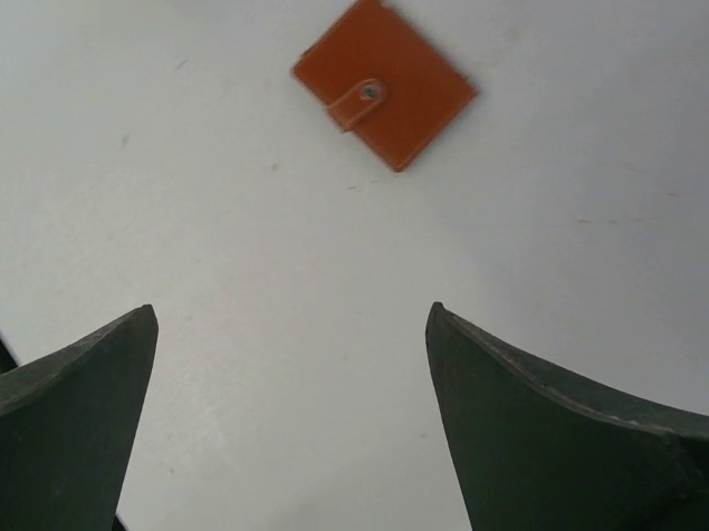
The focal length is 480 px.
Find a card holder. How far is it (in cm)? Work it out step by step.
Location: (393, 90)
Edges: (328, 30), (436, 136)
Size in pixels = √((436 - 328)² + (136 - 30)²) = 151 px
Actual size ≈ 10.3 cm
Depth = focal length × actual size / size in pixels = 480 × 10.3 / 151 = 32.7 cm
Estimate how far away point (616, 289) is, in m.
0.32
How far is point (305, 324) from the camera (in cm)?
34.4
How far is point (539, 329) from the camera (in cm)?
32.6
